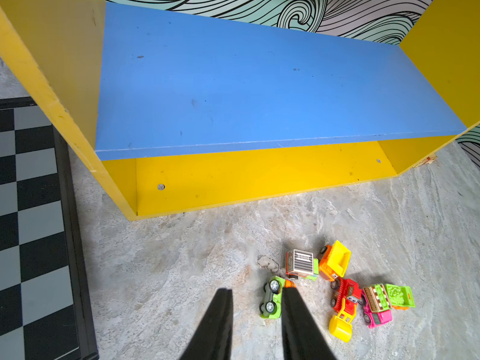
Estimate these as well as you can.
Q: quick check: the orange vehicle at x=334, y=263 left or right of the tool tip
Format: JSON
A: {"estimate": "right"}
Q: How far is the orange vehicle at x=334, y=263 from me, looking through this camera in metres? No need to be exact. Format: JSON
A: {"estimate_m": 0.28}
